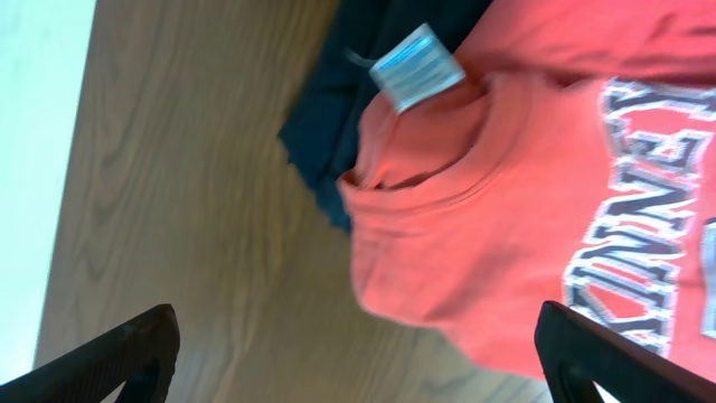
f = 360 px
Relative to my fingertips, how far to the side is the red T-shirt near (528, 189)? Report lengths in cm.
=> About 8.4 centimeters to the right.
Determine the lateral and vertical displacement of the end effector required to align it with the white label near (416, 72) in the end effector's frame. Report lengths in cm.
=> Shift 2.9 centimeters to the right and 5.5 centimeters up.
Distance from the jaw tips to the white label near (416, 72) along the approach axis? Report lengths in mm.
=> 112 millimeters.
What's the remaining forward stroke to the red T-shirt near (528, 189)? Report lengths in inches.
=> About 3.6 inches, forward only.
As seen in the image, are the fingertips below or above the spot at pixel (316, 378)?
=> In the image, the fingertips are above the spot at pixel (316, 378).
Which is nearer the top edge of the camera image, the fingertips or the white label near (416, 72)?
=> The white label near (416, 72) is nearer the top of the camera image than the fingertips.
